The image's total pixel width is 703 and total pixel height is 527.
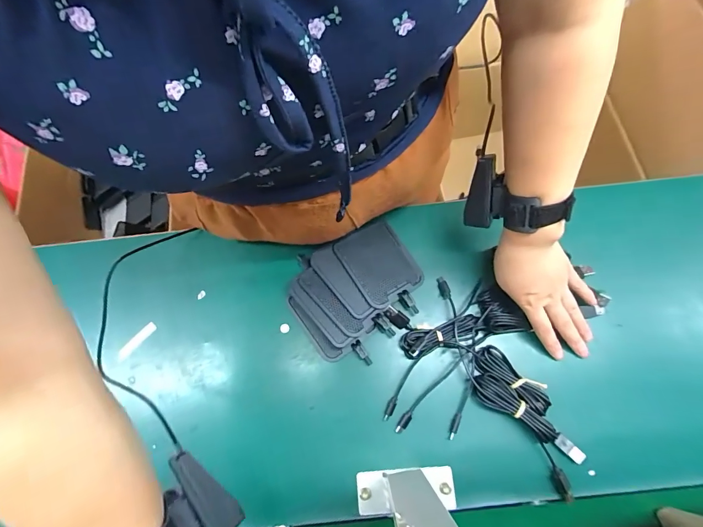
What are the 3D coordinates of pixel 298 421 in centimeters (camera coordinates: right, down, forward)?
(-6.2, 18.4, 43.5)

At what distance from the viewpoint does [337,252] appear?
46.2 centimetres

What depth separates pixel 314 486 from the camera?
410mm

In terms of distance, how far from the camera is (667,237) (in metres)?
0.61

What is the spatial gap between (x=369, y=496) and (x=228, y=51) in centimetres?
41.5

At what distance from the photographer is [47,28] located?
0.12 meters

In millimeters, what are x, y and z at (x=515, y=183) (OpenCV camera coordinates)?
(144, -70, 332)

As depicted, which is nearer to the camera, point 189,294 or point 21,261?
point 21,261

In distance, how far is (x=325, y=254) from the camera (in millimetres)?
462

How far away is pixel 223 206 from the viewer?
1.147 feet

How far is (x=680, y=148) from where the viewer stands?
25.92 inches

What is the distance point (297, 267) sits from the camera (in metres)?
0.47

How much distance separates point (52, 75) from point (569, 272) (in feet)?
1.46

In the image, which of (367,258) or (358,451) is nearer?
(358,451)

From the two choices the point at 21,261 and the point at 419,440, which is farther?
the point at 419,440

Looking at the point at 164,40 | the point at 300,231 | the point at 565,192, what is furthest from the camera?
the point at 300,231

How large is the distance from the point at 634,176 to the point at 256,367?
791 mm

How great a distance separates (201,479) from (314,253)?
258 mm

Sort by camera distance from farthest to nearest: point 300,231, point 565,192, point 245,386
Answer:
point 245,386, point 300,231, point 565,192

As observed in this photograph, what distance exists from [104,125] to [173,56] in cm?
4.0

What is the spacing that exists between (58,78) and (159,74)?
33 mm

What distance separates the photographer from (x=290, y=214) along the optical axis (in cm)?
35.5

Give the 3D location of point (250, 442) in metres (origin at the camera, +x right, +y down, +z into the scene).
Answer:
(-0.116, 0.207, 0.433)
